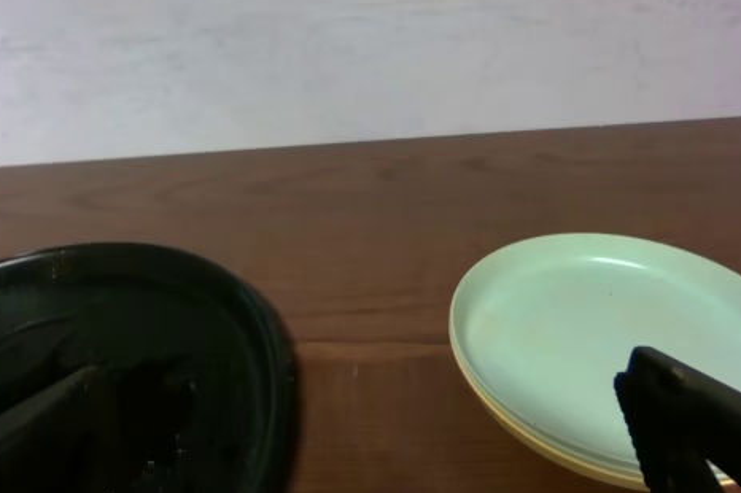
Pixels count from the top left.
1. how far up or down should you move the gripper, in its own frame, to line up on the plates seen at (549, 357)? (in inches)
5.2 inches down.
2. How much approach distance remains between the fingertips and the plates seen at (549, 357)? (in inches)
6.6 inches.
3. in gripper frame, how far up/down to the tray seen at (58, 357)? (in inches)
6.3 inches down.
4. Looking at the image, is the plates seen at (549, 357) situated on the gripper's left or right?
Right.
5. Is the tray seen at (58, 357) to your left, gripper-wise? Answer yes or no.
Yes.
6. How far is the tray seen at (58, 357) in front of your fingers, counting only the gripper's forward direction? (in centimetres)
19.7 centimetres.
